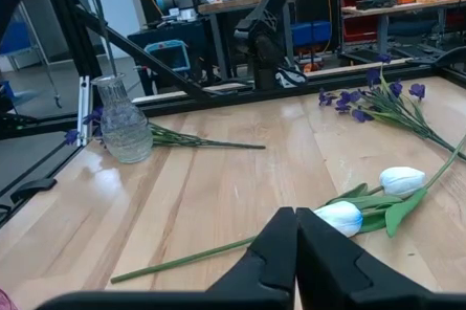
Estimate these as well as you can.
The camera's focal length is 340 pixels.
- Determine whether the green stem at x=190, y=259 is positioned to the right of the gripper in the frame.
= no
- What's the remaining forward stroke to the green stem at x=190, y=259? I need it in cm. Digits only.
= 17
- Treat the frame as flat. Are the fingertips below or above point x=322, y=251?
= above
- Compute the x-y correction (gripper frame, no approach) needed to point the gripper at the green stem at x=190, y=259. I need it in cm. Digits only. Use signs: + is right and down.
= (-8, 14)
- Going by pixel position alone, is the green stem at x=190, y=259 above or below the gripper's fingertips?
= below
